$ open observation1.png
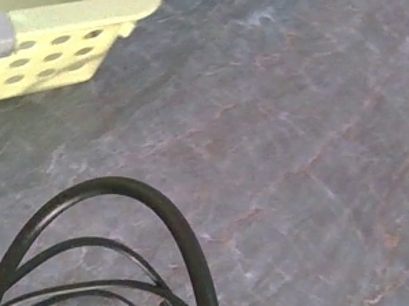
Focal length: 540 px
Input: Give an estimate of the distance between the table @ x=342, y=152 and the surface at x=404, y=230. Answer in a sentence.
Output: Taking depth into account, the table @ x=342, y=152 and the surface at x=404, y=230 are 6.4 centimeters apart.
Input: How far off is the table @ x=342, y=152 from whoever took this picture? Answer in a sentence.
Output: The camera sees the table @ x=342, y=152 at a depth of 34.0 centimeters.
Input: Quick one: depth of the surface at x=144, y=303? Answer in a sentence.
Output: The surface at x=144, y=303 has a depth from the camera of 25.4 centimeters.
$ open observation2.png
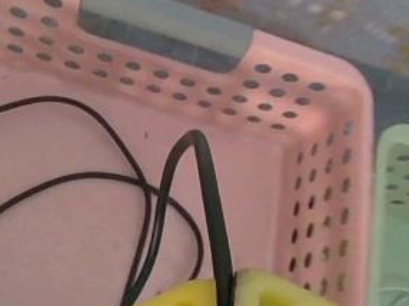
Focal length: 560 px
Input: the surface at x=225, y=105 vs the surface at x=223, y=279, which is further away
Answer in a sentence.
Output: Comparing the surface at x=225, y=105 with the surface at x=223, y=279, the object at greater depth is the surface at x=225, y=105.
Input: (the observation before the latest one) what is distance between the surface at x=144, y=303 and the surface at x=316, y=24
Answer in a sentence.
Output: The distance separating the surface at x=144, y=303 and the surface at x=316, y=24 is roughly 22.4 centimeters.
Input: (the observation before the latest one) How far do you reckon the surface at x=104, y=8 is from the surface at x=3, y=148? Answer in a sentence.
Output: As the crow flies, the surface at x=104, y=8 to the surface at x=3, y=148 is 9.1 centimeters.
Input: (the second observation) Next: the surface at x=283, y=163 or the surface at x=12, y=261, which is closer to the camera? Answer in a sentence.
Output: Between the surface at x=283, y=163 and the surface at x=12, y=261, the lens is nearest to the surface at x=12, y=261.
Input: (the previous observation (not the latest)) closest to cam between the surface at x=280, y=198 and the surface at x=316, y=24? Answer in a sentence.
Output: Comparing the surface at x=280, y=198 and the surface at x=316, y=24, the smaller distance from the camera belongs to the surface at x=280, y=198.
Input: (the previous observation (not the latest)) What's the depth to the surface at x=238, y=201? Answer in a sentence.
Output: The surface at x=238, y=201 has a depth from the camera of 29.6 centimeters.
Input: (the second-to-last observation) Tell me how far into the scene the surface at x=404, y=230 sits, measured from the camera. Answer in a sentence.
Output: The surface at x=404, y=230 appears at a camera distance of 33.7 centimeters.
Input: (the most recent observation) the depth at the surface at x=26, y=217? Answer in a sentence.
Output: Seen from the camera, the surface at x=26, y=217 lies at a depth of 27.9 centimeters.
